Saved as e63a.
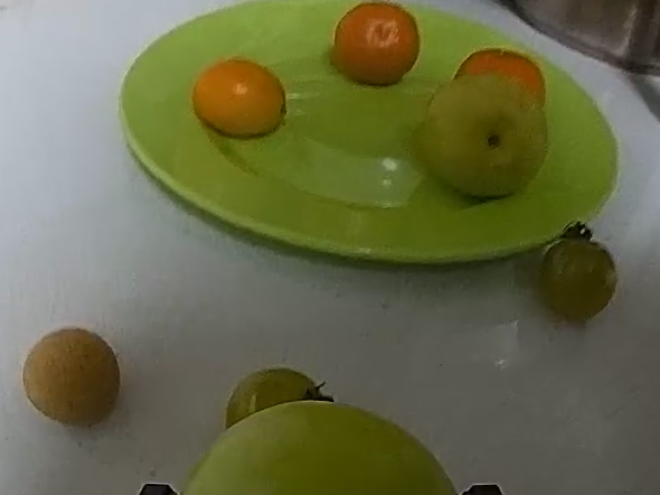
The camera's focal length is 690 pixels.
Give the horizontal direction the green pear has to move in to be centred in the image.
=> Left
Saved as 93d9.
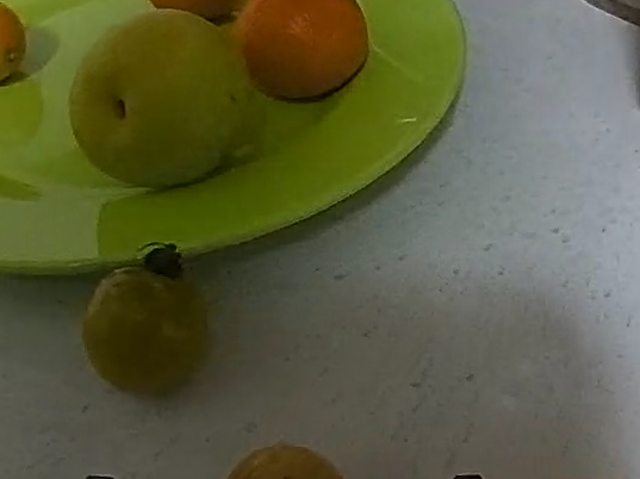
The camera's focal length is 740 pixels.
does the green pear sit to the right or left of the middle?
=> Left
